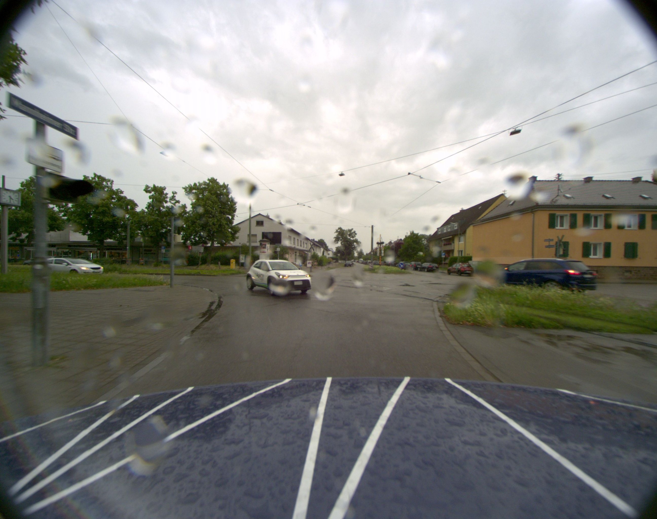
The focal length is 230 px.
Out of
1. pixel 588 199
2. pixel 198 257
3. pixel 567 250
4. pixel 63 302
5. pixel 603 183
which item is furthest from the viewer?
pixel 198 257

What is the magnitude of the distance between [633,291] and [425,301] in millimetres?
14225

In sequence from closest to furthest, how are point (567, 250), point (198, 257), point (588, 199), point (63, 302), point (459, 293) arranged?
point (63, 302) → point (459, 293) → point (567, 250) → point (588, 199) → point (198, 257)

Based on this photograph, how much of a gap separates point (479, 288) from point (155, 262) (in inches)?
1521

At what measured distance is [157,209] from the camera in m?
32.1

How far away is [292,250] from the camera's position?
44.2 m

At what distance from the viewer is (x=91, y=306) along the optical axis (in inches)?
303

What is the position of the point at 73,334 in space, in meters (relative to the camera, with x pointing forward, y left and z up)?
(5.06, 5.62, -1.59)

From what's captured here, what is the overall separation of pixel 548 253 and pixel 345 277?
1951cm

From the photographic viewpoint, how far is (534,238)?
2225 centimetres

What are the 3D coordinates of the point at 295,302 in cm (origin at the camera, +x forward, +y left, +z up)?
(937, 137, -165)

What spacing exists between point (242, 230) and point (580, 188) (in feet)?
152

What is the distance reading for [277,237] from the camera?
4122cm

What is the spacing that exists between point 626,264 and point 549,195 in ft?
29.7

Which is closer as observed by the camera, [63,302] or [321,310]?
[321,310]

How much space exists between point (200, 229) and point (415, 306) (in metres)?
30.1

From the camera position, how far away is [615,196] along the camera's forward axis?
927 inches

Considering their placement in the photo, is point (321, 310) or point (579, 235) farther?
point (579, 235)

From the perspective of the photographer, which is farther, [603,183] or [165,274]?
[603,183]

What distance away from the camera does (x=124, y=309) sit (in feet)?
24.4

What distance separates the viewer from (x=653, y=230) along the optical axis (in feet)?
71.0

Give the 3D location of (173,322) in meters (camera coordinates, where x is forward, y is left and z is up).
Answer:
(6.32, 4.29, -1.65)

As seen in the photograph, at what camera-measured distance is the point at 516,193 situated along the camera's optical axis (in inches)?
1092
